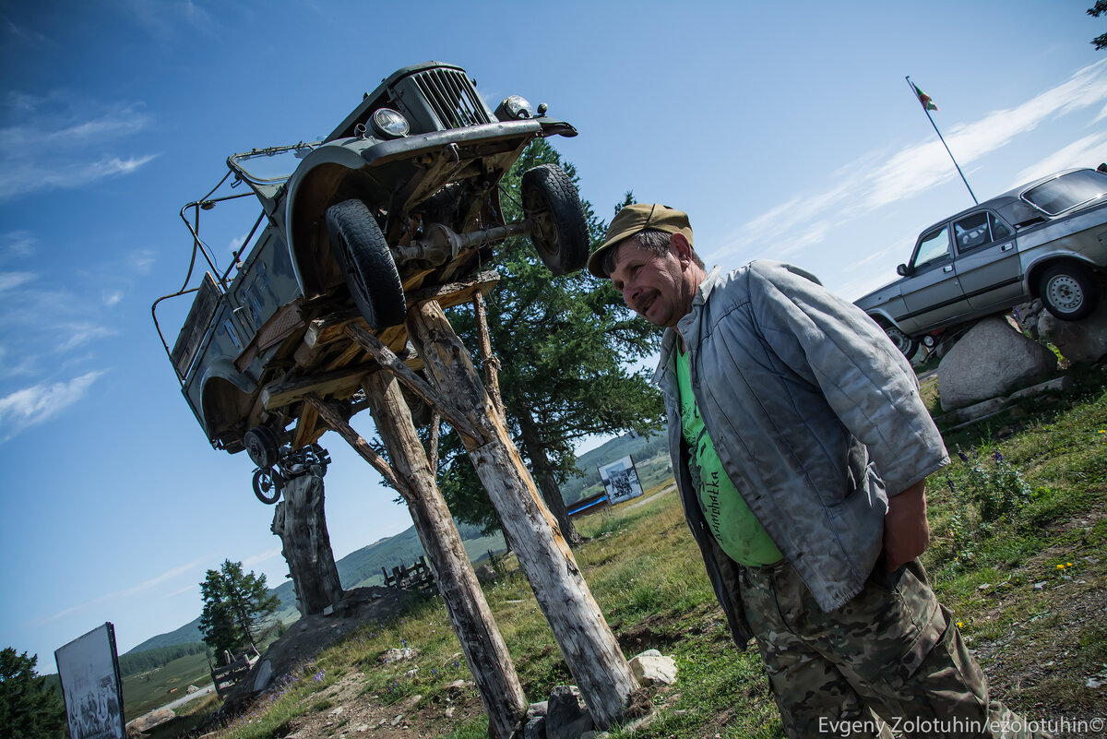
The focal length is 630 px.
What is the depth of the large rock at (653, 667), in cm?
518.0
